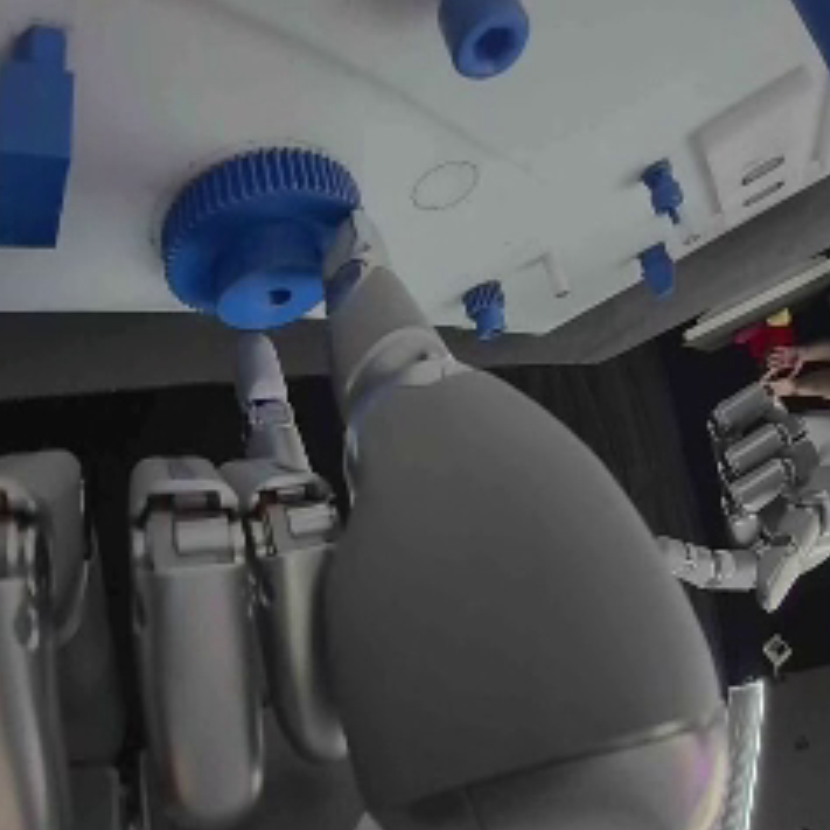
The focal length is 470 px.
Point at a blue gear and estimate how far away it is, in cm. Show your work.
Pixel: (267, 236)
Edges: (218, 317), (286, 149)
Span in pixels = √((286 − 218)² + (317 − 149)²) = 181 px
Actual span ≈ 4.3 cm
Depth = focal length × actual span ÷ span in pixels = 470 × 4.3 ÷ 181 = 11.2 cm
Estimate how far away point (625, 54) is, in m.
0.092
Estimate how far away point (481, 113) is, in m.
0.100
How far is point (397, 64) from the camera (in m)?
0.080
